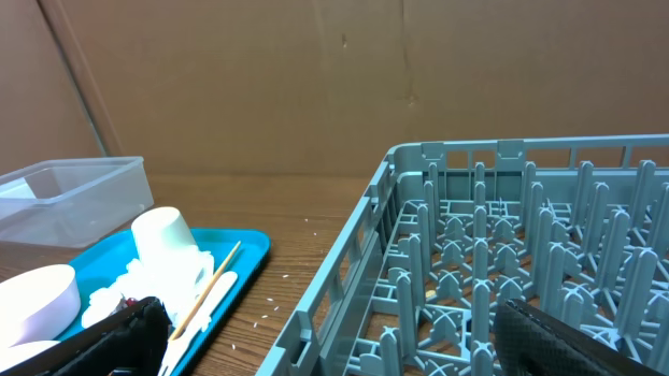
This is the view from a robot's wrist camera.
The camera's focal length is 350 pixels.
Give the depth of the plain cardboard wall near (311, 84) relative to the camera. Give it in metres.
0.633 m

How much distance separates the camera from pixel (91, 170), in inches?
27.9 in

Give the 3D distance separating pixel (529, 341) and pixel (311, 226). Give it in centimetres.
45.3 cm

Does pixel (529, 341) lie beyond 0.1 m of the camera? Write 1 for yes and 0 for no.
0

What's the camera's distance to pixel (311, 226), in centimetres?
52.4 cm

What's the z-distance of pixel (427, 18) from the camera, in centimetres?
51.8 cm

